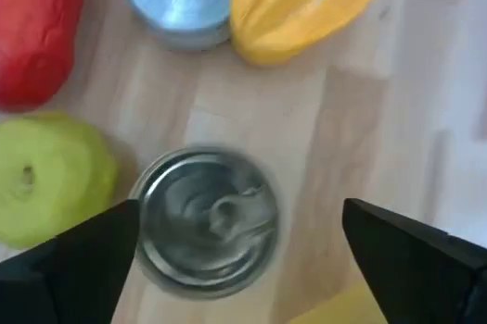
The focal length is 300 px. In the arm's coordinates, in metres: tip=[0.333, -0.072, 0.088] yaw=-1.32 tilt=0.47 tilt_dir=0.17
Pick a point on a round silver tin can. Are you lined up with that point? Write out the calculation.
Round silver tin can: pixel (202, 191)
Where the gripper would land: (233, 207)
Offset right in the picture ≈ -0.016 m
Offset up in the picture ≈ 0.009 m
Picture right, in the arm's axes = (cos(yaw), sin(yaw)) = (cos(-1.32), sin(-1.32)) = (0.248, -0.969)
Picture up, in the arm's axes = (-sin(yaw), cos(yaw)) = (0.969, 0.248)
Move = offset right · picture right + offset up · picture up = -0.016 · (0.248, -0.969) + 0.009 · (0.969, 0.248) = (0.005, 0.018) m
New position = tip + move = (0.333, -0.072) + (0.005, 0.018) = (0.338, -0.054) m
Length of the move = √(0.005² + 0.018²) = 0.019 m
Lined up (within 0.02 m)? 0.019 < 0.02, so yes
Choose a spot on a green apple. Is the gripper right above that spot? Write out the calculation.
Green apple: pixel (40, 170)
Where the gripper would land: (233, 207)
Offset right in the picture ≈ -0.090 m
Offset up in the picture ≈ 0.018 m
Picture right, in the arm's axes = (cos(yaw), sin(yaw)) = (cos(-1.32), sin(-1.32)) = (0.248, -0.969)
Picture up, in the arm's axes = (-sin(yaw), cos(yaw)) = (0.969, 0.248)
Move = offset right · picture right + offset up · picture up = -0.090 · (0.248, -0.969) + 0.018 · (0.969, 0.248) = (-0.005, 0.092) m
New position = tip + move = (0.333, -0.072) + (-0.005, 0.092) = (0.328, 0.020) m
Length of the move = √((-0.005)² + 0.092²) = 0.092 m
Lined up (within 0.02 m)? 0.092 ≥ 0.02, so no
